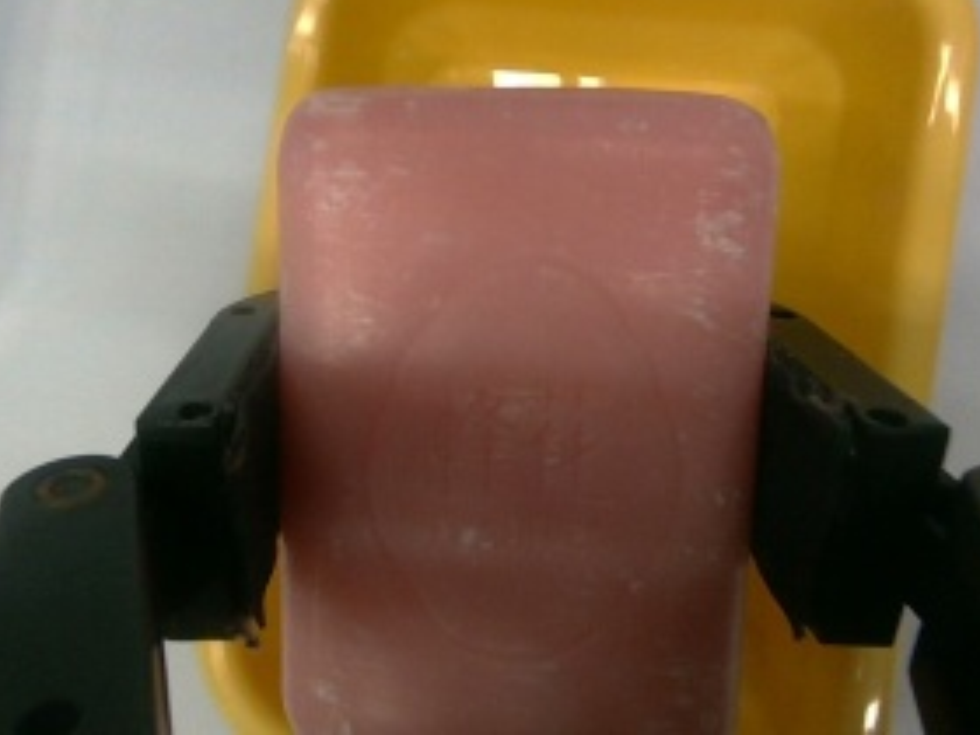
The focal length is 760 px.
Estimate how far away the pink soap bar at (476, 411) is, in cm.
7.3
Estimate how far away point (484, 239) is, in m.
0.067
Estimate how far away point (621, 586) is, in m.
0.071
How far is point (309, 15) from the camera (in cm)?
11.2
